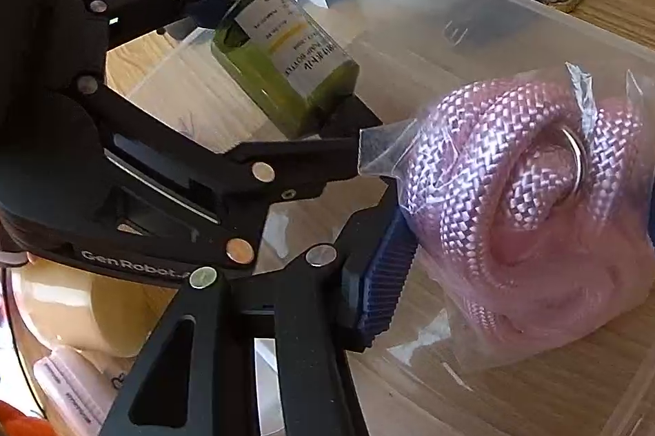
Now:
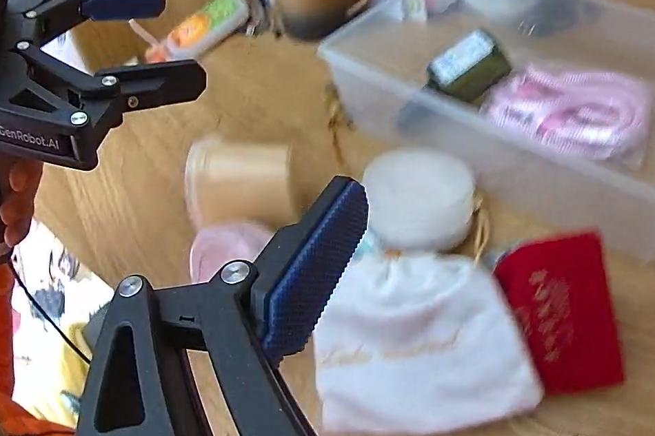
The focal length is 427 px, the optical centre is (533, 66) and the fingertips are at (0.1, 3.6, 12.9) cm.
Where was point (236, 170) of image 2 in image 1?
[46, 293]
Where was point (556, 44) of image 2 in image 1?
[498, 67]
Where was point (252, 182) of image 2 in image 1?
[60, 311]
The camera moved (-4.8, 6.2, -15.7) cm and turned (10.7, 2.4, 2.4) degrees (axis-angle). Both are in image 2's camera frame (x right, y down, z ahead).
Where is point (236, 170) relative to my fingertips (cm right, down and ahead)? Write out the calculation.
Same point in image 1: (46, 293)
Lens distortion: too large to triangulate
Estimated depth ≈ 18.9 cm
Right of the camera ≈ -16.5 cm
Down from the camera ≈ 5.8 cm
From the fingertips = (right, down, depth) - fingertips = (-16.5, 5.8, 18.9) - (0.1, 3.6, 12.9) = (-16.6, 2.2, 6.0) cm
Between the fingers? no
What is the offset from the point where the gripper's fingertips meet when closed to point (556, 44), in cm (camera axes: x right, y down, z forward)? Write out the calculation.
Same point in image 1: (498, 67)
Lens distortion: small
Without the rotation = (498, 67) rotated by (-10.7, -2.4, -2.4) degrees = (481, 150)
Shift in y = 150 - 44 = 106 px
Pixels from centre = 150 - 66 = 84 px
Depth = (focal length × move down - pixels from centre × move ahead) / shift = (427 × 6.2 - 84 × (-15.7)) / 106 = (2647.4 - (-1318.8)) / 106 = 3966.2 / 106 = 37.4 cm
Right of the camera = (x - centre x) × depth / focal length = (556 - 533) × 37.4 / 427 = 2.0 cm
Down from the camera = (y - centre y) × depth / focal length = (44 - 66) × 37.4 / 427 = -1.9 cm
From the fingertips = (right, down, depth) - fingertips = (2.0, -1.9, 37.4) - (0.1, 3.6, 12.9) = (1.9, -5.5, 24.5) cm
Between the fingers? no
